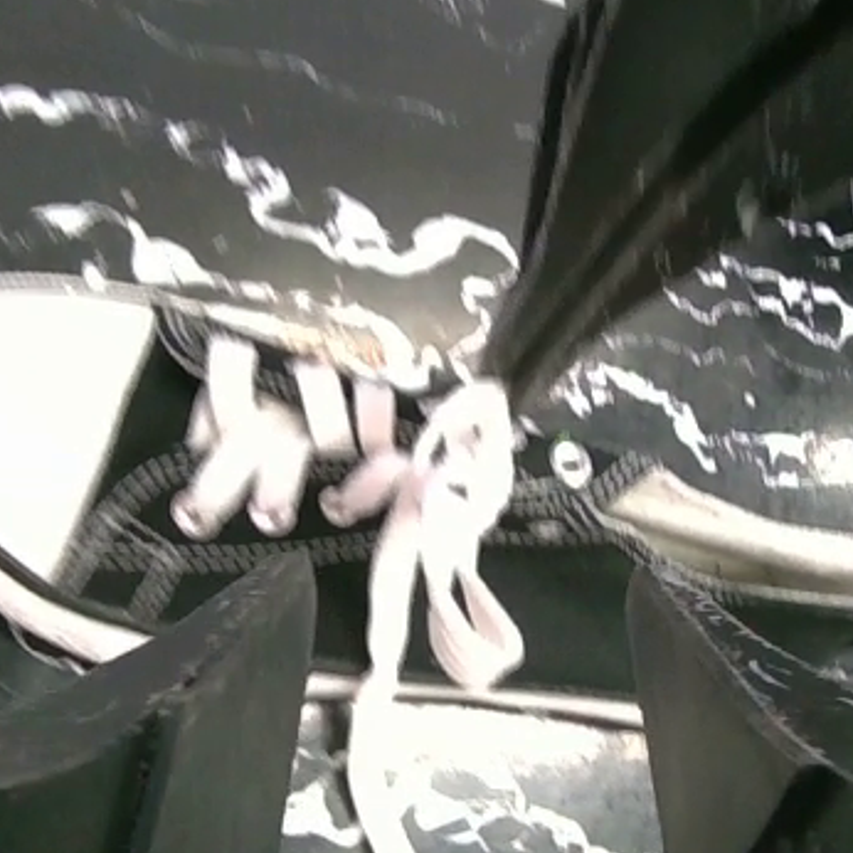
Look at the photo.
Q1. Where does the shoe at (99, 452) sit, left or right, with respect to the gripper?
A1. left

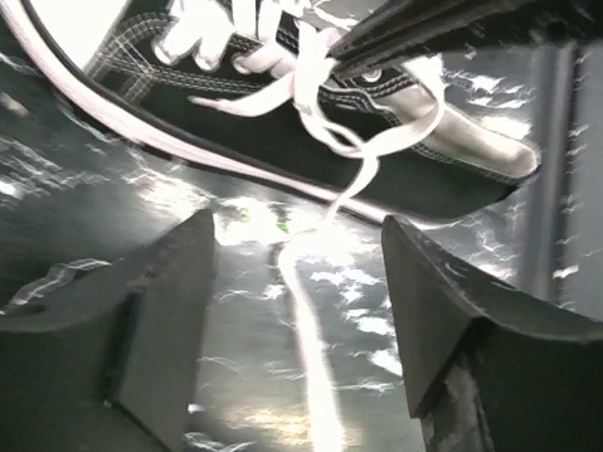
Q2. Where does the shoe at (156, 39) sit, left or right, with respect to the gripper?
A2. left

